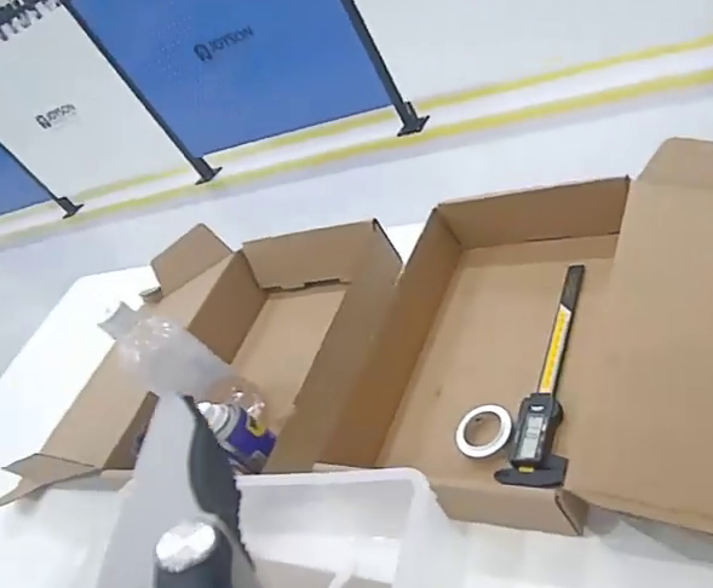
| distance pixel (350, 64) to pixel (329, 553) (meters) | 2.71 |
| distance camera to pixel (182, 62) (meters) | 3.29 |
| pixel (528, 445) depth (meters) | 0.43 |
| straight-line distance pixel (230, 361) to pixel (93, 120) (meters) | 3.68 |
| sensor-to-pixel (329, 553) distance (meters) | 0.48 |
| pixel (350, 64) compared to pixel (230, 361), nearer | pixel (230, 361) |
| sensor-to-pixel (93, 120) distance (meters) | 3.98 |
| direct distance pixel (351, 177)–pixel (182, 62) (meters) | 1.12 |
